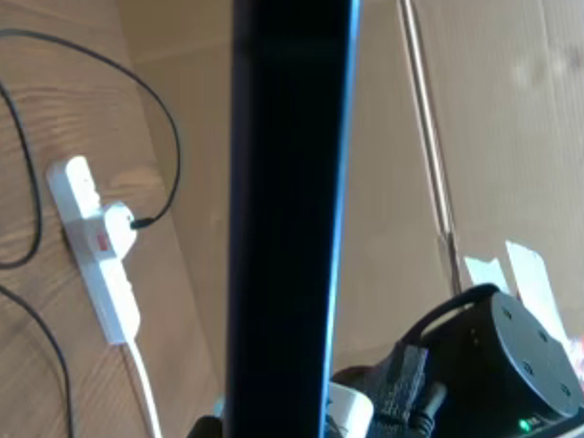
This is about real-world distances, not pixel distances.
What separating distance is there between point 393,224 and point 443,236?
83 millimetres

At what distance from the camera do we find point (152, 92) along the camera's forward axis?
3.302 feet

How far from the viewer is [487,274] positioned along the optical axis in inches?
41.35

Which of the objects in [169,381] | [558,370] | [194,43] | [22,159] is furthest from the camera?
[194,43]

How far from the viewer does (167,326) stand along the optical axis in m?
0.895

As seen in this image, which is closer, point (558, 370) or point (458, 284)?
point (558, 370)

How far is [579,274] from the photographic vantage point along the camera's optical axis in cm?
104.6

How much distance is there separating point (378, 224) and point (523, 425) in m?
0.790

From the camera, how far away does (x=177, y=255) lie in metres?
1.029

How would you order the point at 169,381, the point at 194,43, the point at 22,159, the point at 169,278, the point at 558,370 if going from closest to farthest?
the point at 558,370
the point at 22,159
the point at 169,381
the point at 169,278
the point at 194,43

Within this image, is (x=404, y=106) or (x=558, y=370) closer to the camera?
(x=558, y=370)

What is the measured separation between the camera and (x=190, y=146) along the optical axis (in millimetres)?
1043

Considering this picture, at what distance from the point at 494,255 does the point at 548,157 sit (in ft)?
0.571

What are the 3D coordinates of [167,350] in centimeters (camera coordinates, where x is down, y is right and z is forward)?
(18.8, -17.8, 87.0)

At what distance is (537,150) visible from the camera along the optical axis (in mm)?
1003

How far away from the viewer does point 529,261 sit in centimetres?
104.3

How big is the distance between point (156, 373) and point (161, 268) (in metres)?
0.184

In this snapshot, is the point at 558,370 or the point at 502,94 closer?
the point at 558,370

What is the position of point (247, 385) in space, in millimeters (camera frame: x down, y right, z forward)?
(15, -4, 57)

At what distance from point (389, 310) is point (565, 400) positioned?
32.18 inches

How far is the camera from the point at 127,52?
39.21 inches

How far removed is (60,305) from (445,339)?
420mm

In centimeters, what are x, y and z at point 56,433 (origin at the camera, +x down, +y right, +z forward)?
(18.5, -20.3, 51.8)
